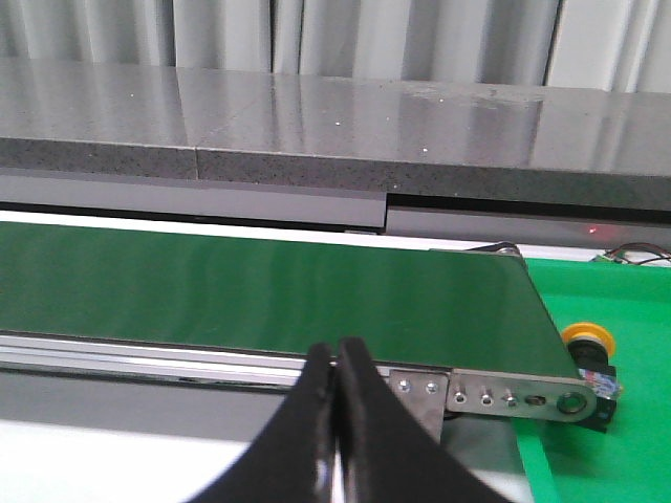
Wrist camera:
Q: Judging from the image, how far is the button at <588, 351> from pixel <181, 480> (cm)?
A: 29.0
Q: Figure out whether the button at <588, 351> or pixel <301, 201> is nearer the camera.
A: button at <588, 351>
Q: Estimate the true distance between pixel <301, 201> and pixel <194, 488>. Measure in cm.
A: 37.4
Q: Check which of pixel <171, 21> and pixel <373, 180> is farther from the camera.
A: pixel <171, 21>
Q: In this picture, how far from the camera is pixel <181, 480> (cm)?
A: 30.7
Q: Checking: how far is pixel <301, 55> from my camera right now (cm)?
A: 120.2
